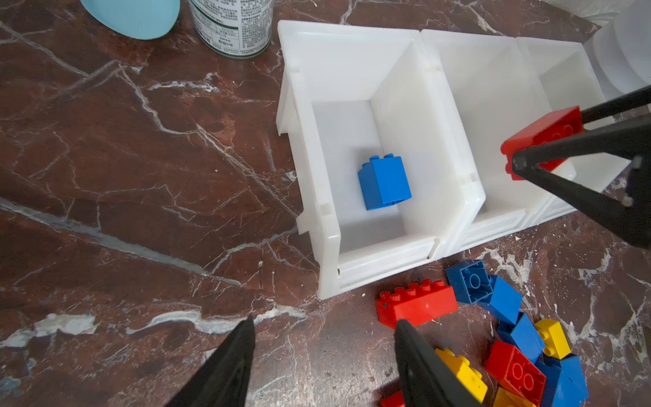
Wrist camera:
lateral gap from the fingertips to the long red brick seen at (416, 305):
Right: 79 mm
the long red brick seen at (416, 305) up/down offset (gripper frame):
Down: 72 mm
